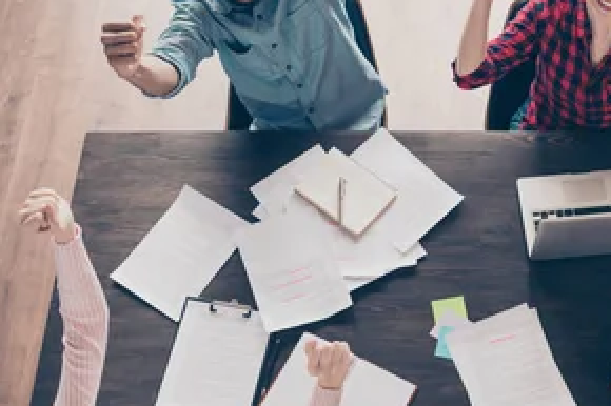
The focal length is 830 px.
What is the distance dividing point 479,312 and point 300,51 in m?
0.86

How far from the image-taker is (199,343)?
1.87 metres

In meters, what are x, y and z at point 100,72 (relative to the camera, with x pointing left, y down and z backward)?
(0.78, -0.49, -3.42)

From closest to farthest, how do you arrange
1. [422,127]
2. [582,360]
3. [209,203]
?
[582,360] < [209,203] < [422,127]

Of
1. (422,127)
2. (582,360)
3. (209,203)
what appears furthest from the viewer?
(422,127)

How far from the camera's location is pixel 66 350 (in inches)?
71.0

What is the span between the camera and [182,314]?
75.4 inches

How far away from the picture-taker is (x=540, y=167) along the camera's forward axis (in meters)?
1.97

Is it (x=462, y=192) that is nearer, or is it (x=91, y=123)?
(x=462, y=192)

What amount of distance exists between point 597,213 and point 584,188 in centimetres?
7

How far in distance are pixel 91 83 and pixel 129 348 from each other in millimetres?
1749

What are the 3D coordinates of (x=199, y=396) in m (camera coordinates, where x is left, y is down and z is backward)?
(0.23, 0.42, -1.81)

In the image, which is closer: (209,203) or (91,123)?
(209,203)

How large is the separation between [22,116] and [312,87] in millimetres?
1493

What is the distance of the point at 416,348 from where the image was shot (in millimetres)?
1797

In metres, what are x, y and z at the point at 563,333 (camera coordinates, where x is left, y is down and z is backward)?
(-0.57, 0.29, -1.76)

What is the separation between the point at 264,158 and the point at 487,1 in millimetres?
662

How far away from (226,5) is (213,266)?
0.65 metres

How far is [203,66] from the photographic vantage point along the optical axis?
3.33 m

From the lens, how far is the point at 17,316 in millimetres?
2951

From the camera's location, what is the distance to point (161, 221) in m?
2.03

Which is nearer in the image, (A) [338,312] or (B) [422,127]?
(A) [338,312]

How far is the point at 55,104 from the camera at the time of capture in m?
3.38
